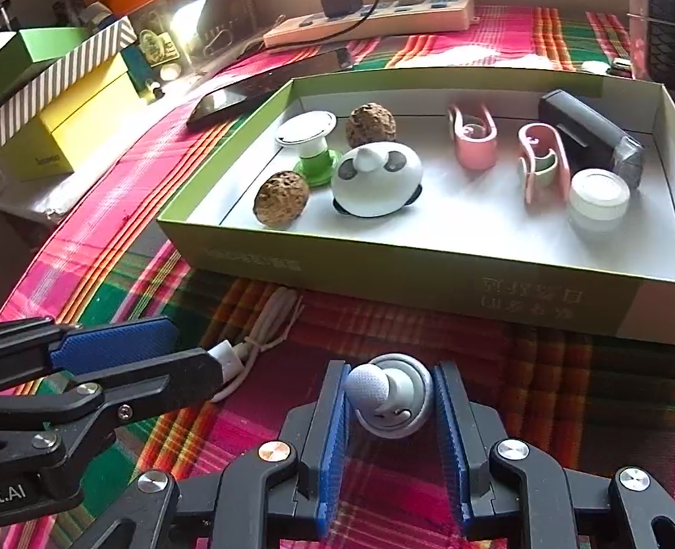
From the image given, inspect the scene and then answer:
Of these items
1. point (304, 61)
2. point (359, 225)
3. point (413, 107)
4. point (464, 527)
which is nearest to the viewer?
point (464, 527)

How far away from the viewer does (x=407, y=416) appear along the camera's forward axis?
10.5cm

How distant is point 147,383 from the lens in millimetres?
117

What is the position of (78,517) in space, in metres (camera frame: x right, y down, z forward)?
(-0.124, 0.110, 0.134)

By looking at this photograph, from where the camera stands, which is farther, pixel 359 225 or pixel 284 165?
pixel 284 165

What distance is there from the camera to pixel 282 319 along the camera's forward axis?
17.2 centimetres

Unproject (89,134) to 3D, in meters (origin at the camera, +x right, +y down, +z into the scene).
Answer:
(-0.323, -0.174, 0.428)

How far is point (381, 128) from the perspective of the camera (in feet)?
0.679

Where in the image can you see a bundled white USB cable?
(259,337)

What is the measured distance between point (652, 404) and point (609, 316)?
3.6cm

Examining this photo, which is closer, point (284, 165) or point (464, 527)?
point (464, 527)

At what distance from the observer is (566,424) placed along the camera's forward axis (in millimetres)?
109

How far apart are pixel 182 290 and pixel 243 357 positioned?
66 mm

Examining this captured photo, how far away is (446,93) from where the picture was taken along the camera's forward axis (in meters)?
0.222

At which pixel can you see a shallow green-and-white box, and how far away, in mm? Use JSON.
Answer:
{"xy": [457, 285], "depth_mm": 131}

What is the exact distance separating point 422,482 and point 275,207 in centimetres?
13.6

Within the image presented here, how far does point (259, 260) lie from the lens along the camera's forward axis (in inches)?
6.74

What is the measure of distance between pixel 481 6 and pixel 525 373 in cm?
48.8

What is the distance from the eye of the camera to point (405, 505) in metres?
0.110
